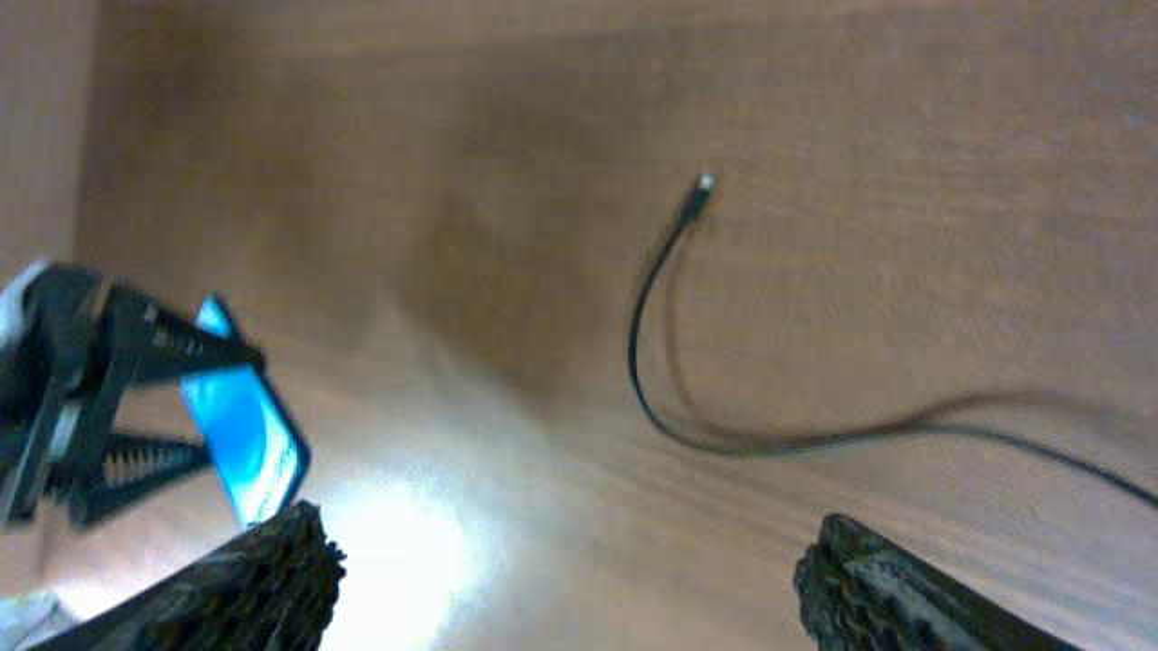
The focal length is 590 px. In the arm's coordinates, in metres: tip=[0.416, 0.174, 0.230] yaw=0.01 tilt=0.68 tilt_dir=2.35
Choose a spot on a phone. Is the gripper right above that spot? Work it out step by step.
Phone: pixel (256, 442)
Spot straight below the gripper: (800, 410)
Gap right in the image ≈ -0.270 m
Gap up in the image ≈ -0.023 m
Image right, in the arm's axes = (cos(yaw), sin(yaw)) = (cos(0.01), sin(0.01)) = (1.000, 0.010)
Image up, in the arm's axes = (-sin(yaw), cos(yaw)) = (-0.010, 1.000)
Move = gap right × image right + gap up × image up = -0.270 × (1.000, 0.010) + (-0.023) × (-0.010, 1.000) = (-0.270, -0.026) m
Target = tip + move = (0.416, 0.174) + (-0.270, -0.026) = (0.146, 0.148) m
Length of the move = √((-0.270)² + (-0.026)²) = 0.271 m
Lined up (within 0.02 m)? 0.271 ≥ 0.02, so no
